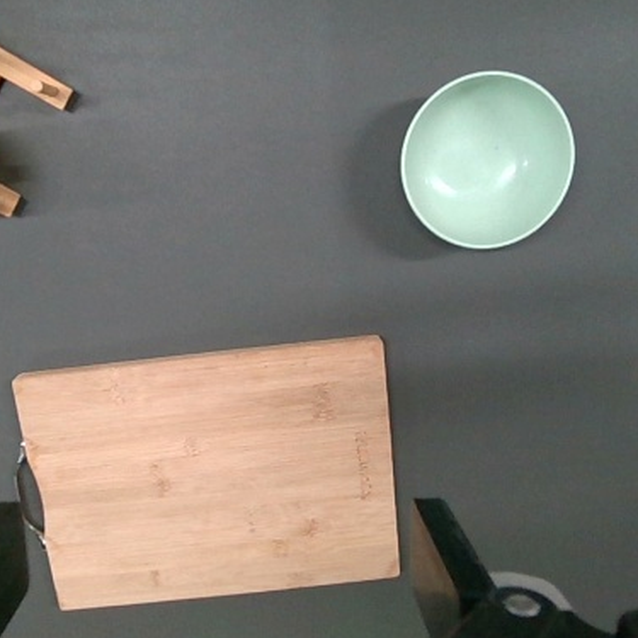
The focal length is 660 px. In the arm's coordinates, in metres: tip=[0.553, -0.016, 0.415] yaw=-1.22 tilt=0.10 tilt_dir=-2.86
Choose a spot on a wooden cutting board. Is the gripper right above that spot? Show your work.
Wooden cutting board: at (228, 472)
Going straight down, the gripper lands at: (253, 276)
Offset right in the picture ≈ -0.026 m
Offset up in the picture ≈ -0.179 m
Picture right, in the arm's axes = (cos(yaw), sin(yaw)) = (cos(-1.22), sin(-1.22)) = (0.344, -0.939)
Picture up, in the arm's axes = (-sin(yaw), cos(yaw)) = (0.939, 0.344)
Move = offset right × picture right + offset up × picture up = -0.026 × (0.344, -0.939) + (-0.179) × (0.939, 0.344) = (-0.177, -0.037) m
New position = tip + move = (0.553, -0.016) + (-0.177, -0.037) = (0.376, -0.053) m
Length of the move = √((-0.177)² + (-0.037)²) = 0.181 m
Lined up (within 0.02 m)? 0.181 ≥ 0.02, so no
